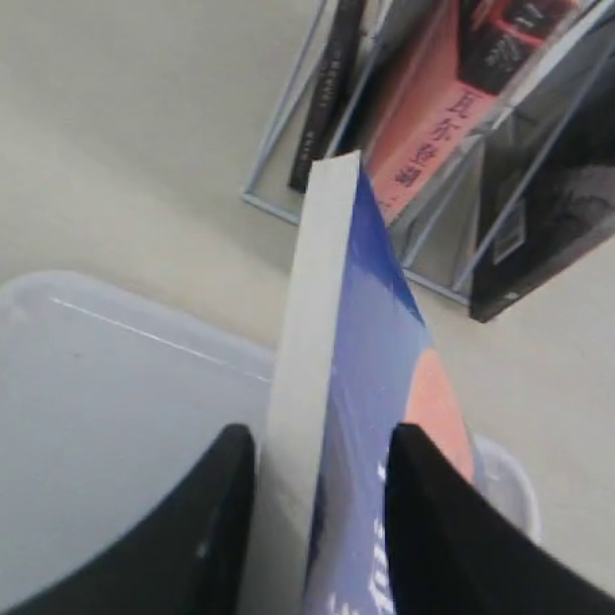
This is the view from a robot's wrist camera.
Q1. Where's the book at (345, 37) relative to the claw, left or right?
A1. right

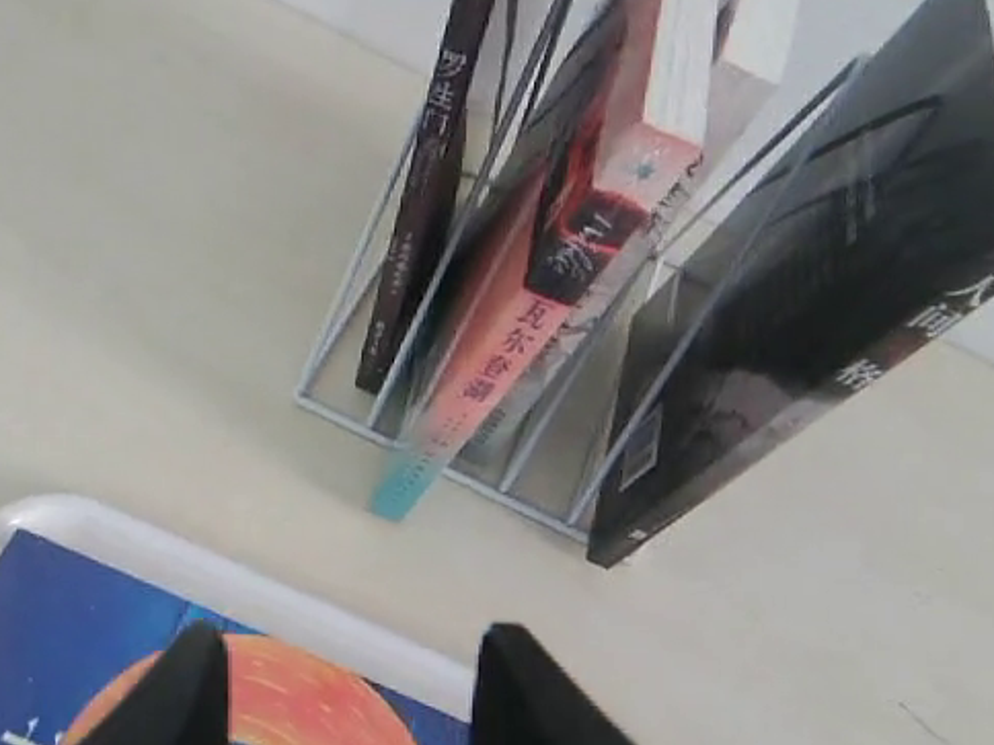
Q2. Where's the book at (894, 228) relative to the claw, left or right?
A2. right

